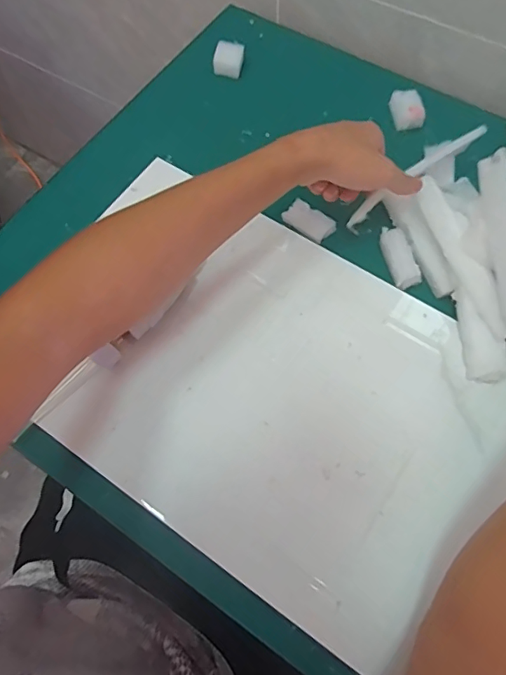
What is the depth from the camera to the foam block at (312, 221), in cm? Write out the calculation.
Edges: (288, 207), (331, 234)
True size parallel to the image plane ~ 5.3 cm
Size in pixels = sqrt((331 - 288)**2 + (234 - 207)**2) = 51 px
Focal length ~ 500 px
Depth = focal length * true size / size in pixels = 500 * 5.3 / 51 = 52.0 cm
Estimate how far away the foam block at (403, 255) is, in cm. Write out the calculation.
Edges: (384, 227), (409, 287)
True size parallel to the image plane ~ 6.4 cm
Size in pixels = sqrt((409 - 384)**2 + (287 - 227)**2) = 65 px
Depth = focal length * true size / size in pixels = 500 * 6.4 / 65 = 49.2 cm
